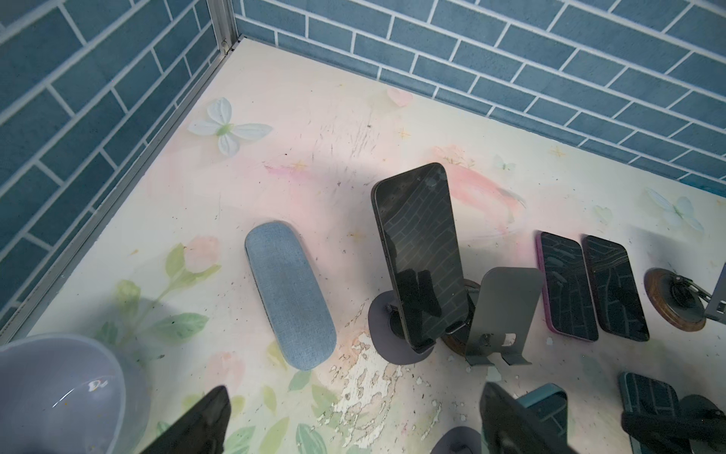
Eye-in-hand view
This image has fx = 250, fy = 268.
Input: If the black phone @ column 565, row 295 were slid straight up to the top edge of the photo, would it still be in the left half?
(1) no
(2) yes
Output: 1
Input: To slide the black phone away from the centre of the photo, which side of it should I push, right or left?
(1) right
(2) left
Output: 2
Input: Which way should the wrist camera pan, right or left, to push the bowl @ column 74, row 393 out of the image soonest?
(1) left
(2) right
Output: 2
Input: With pixel columns counted from the left edge, is the centre column minus the bowl @ column 74, row 393's column positive or negative?
(1) negative
(2) positive
Output: 2
